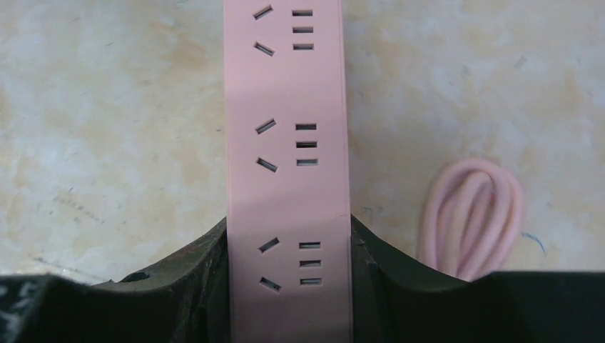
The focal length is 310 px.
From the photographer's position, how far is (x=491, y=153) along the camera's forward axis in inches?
6.93

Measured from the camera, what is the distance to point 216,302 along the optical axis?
0.09m

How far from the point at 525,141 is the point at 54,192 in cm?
27.7

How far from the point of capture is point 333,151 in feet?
0.38

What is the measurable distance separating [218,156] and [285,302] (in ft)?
0.32

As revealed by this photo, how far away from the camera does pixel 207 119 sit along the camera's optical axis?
17.5 cm

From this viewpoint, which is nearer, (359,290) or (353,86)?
(359,290)

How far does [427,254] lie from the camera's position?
18.3 cm

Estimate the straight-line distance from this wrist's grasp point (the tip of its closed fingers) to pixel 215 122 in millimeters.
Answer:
73

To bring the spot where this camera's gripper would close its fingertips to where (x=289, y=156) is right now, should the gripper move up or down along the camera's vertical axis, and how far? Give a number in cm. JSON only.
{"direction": "up", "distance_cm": 2.7}

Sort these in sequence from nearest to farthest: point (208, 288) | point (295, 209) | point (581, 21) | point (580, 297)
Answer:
1. point (580, 297)
2. point (208, 288)
3. point (295, 209)
4. point (581, 21)

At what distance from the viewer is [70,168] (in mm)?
179

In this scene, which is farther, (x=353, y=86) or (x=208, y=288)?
(x=353, y=86)

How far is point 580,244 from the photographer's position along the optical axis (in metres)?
0.18

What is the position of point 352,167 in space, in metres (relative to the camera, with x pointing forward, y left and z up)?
(0.178, -0.029, 0.003)

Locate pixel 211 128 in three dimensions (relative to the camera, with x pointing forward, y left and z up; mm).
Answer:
(176, 52, 25)

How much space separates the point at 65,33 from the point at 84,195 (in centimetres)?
9.2

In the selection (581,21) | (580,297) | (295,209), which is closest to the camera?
(580,297)

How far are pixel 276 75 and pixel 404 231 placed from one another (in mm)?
119

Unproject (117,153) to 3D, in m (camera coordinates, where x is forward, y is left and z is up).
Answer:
(0.178, 0.108, 0.011)

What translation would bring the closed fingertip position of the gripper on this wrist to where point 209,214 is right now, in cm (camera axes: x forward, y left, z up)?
(3.3, 5.1, -0.4)

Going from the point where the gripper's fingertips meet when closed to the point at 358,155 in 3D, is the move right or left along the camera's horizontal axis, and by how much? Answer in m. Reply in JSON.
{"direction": "right", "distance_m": 0.036}

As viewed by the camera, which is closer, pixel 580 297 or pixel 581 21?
pixel 580 297

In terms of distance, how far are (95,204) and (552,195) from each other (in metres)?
0.27

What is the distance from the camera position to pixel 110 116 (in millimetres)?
176

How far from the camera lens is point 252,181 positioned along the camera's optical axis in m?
0.11

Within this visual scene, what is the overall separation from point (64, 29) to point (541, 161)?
28.1 centimetres
